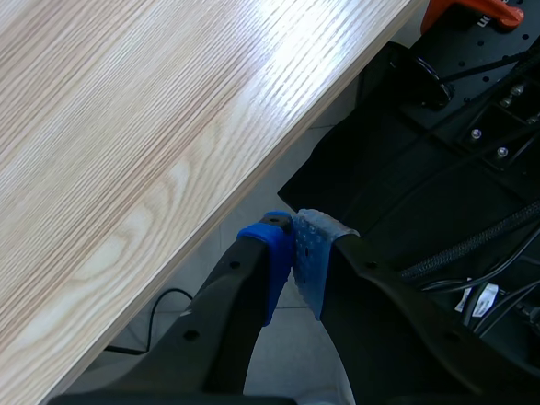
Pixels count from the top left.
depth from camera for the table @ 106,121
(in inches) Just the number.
8.2
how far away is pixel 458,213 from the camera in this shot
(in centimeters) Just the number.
36.6
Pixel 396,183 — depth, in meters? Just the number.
0.388
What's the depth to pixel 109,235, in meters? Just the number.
0.193
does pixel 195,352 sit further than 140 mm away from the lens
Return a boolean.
False
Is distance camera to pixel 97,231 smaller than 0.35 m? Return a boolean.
True
